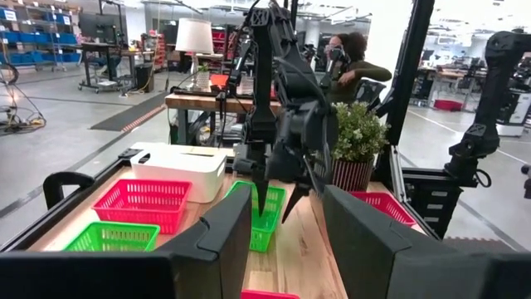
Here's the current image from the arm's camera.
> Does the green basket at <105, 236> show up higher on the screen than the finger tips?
No.
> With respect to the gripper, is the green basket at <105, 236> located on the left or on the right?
Left, that's it.
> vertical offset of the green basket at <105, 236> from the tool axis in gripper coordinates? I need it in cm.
It's 21.6 cm down in the gripper's frame.
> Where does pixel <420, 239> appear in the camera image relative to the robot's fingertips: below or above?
Pixel <420, 239> appears below the robot's fingertips in the camera image.
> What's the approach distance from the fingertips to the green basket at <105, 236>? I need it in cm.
Still 25.6 cm.
